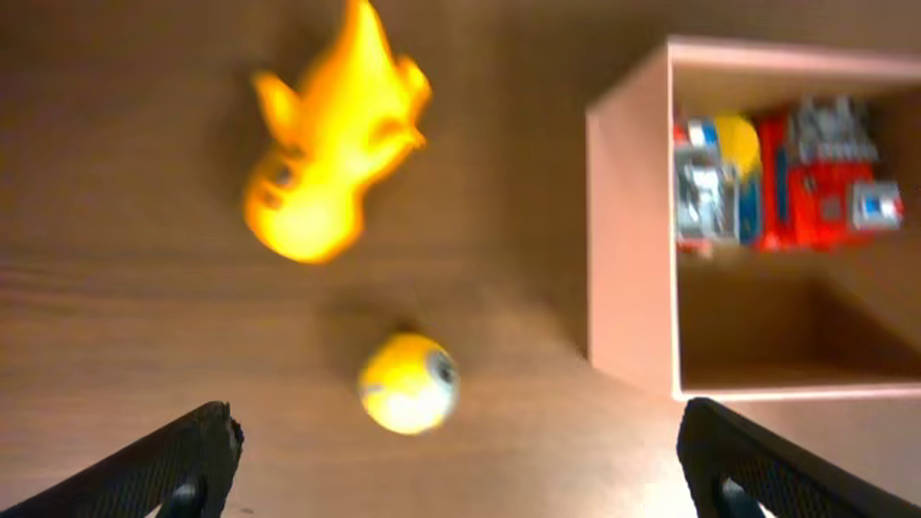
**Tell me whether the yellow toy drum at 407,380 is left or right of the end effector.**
left

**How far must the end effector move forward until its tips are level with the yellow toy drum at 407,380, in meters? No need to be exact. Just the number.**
0.13

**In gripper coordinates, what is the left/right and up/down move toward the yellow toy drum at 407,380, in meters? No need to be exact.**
left by 0.03, then down by 0.10

